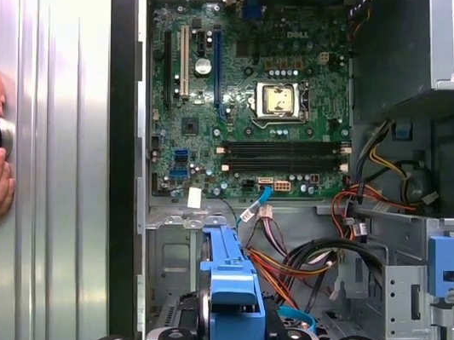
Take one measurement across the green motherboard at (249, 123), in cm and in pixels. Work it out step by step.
True size ≈ 22.0 cm
Opposite edges: (249, 20), (249, 196)
Apparent size = 196 - 20 = 176 px
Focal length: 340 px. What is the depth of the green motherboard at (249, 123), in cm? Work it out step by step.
Depth = focal length * true size / apparent size = 340 * 22.0 / 176 = 42.5 cm
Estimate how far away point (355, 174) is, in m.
0.41
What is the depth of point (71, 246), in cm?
43.2
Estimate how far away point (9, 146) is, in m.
0.43
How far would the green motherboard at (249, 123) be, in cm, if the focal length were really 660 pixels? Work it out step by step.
Depth = focal length * true size / apparent size = 660 * 22.0 / 176 = 82.5 cm
